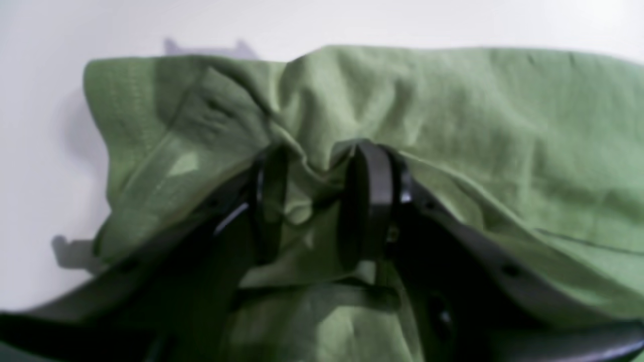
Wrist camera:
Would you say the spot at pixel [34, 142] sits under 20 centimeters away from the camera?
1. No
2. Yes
2
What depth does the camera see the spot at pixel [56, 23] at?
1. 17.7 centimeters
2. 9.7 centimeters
2
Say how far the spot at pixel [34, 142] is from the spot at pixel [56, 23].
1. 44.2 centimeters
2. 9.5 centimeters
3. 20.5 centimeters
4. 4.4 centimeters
4
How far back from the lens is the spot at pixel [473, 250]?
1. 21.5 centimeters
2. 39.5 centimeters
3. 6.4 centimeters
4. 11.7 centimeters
3
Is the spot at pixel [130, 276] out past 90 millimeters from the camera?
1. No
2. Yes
1
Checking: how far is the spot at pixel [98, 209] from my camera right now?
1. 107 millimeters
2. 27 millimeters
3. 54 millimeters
1
